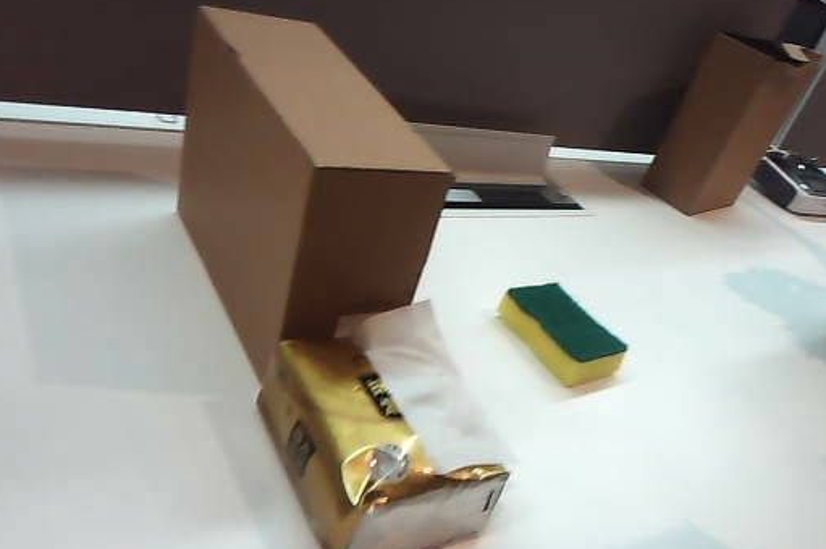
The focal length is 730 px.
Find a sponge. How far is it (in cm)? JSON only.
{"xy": [573, 344], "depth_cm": 62.5}
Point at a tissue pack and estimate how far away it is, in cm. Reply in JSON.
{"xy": [379, 504], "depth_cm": 38.0}
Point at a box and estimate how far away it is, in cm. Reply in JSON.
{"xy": [314, 191], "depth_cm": 40.6}
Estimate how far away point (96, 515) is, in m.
0.380
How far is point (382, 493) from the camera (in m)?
0.383
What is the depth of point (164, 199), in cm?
63.8
